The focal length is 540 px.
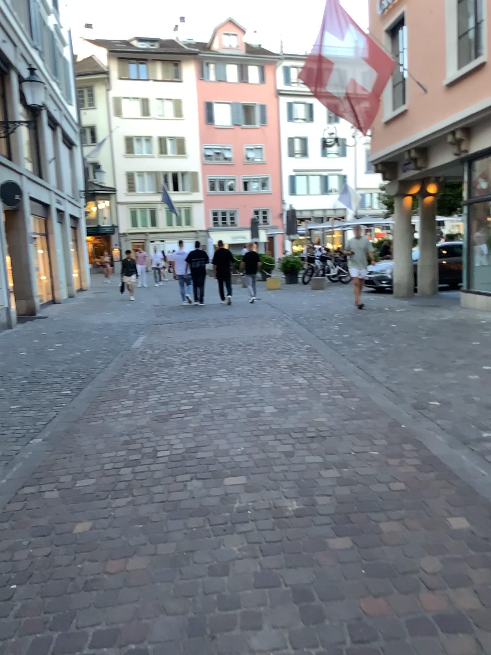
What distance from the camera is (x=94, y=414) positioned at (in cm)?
459

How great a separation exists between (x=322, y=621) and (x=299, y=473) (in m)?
1.28

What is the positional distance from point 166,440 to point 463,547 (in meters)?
2.14

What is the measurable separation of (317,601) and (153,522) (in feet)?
3.24

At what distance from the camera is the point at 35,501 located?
3.02m

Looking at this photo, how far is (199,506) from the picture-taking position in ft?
9.16

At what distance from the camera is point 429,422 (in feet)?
12.7

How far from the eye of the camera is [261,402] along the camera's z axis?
181 inches

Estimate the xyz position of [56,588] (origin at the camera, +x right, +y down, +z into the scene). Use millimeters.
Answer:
(-752, 1071, 2162)

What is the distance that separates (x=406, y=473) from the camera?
10.0 feet

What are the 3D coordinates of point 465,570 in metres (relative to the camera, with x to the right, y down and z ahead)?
(0.87, 0.98, 2.13)

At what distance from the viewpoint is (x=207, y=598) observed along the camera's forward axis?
204 cm

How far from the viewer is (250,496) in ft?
9.43

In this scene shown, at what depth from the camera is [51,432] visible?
4.21 meters

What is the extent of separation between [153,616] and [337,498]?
117 centimetres

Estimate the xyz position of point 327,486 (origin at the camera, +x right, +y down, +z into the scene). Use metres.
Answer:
(0.45, 0.90, 2.95)
